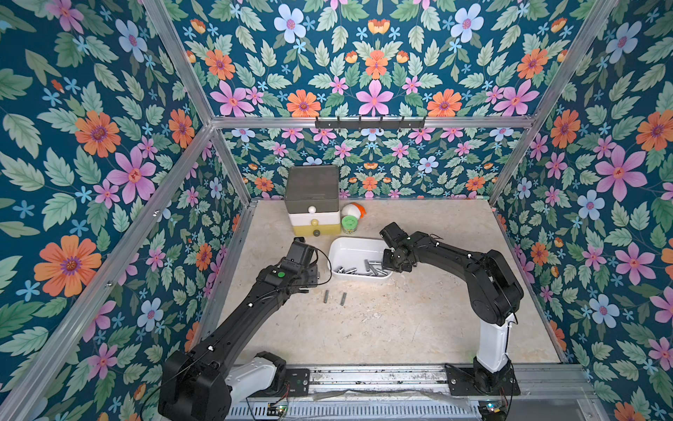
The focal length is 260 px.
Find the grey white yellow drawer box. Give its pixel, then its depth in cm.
(312, 198), 94.2 cm
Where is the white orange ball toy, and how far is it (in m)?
(354, 209), 1.121 m
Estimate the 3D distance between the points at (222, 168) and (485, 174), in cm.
115.5
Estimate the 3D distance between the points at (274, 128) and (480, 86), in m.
0.750
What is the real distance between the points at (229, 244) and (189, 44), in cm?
72.4
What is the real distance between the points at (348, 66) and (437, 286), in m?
0.811
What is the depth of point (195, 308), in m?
0.904
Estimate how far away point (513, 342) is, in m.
0.841
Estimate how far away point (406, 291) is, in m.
0.942
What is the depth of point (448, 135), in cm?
101.1
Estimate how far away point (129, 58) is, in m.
0.643
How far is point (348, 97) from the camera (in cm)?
89.5
